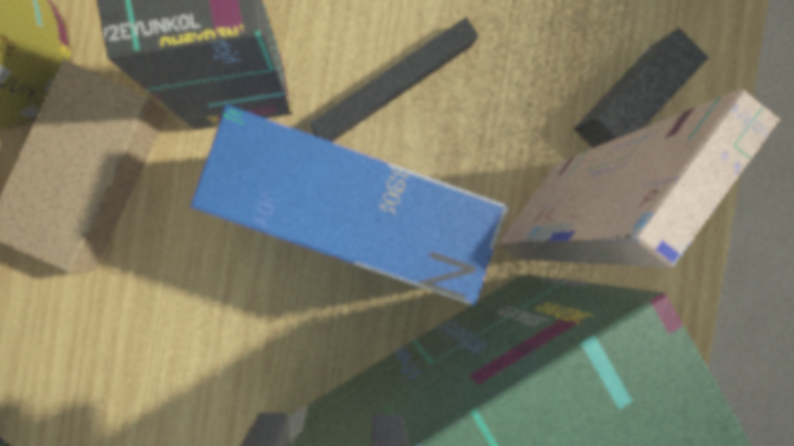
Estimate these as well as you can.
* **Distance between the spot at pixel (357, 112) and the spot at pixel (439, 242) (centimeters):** 8.3 cm
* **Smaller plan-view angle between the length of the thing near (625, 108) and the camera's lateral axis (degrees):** 47°
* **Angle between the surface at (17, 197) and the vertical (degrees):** 90°
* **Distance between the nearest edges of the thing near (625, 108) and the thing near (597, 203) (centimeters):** 1.4 cm
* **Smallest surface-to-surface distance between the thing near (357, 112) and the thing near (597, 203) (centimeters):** 6.4 cm
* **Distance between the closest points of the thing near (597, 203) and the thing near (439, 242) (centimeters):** 2.1 cm
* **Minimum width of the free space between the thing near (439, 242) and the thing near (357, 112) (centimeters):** 1.0 cm
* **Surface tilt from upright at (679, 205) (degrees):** 90°
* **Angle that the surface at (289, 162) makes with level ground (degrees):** 0°
